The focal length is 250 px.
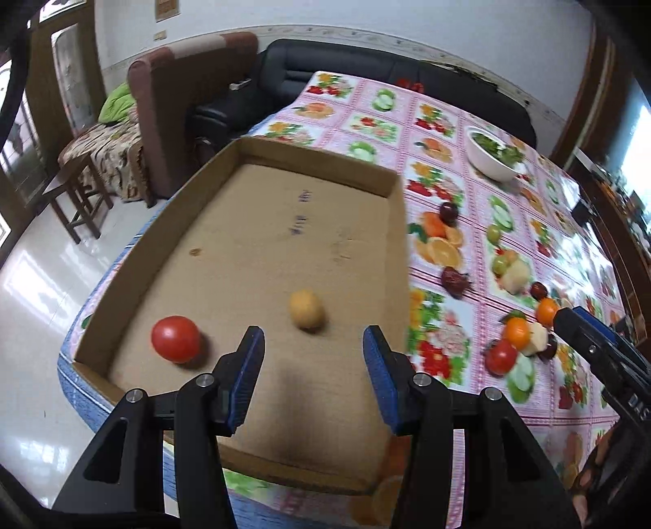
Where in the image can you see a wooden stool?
(77, 204)

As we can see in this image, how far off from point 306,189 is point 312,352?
0.184m

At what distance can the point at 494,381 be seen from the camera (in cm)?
16.7

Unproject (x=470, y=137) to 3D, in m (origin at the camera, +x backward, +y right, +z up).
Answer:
(-0.343, 0.285, 0.233)

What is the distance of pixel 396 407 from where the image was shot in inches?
2.62

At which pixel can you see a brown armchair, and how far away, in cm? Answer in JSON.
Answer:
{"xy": [183, 94], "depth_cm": 93.3}

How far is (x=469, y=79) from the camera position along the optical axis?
0.992 metres

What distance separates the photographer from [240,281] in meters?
0.197

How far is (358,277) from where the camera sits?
214mm

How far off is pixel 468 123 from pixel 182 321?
0.654 m

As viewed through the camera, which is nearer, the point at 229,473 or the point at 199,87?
the point at 229,473

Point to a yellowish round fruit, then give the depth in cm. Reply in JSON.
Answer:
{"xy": [307, 309], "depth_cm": 16.6}

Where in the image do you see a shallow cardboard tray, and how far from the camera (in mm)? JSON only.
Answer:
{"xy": [265, 228], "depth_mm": 233}

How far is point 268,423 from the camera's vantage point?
0.138m

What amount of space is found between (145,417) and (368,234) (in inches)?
9.24

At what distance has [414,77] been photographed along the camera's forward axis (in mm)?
1031

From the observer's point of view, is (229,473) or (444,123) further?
(444,123)

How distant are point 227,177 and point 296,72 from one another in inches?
55.82

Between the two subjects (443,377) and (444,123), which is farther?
(444,123)

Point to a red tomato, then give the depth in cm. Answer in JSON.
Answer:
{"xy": [176, 339], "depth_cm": 13.7}

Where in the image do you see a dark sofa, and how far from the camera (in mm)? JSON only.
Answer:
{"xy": [326, 61], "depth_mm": 1116}

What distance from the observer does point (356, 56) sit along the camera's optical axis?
1.070 metres

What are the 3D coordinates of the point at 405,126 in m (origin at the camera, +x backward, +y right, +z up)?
(-0.427, 0.186, 0.284)
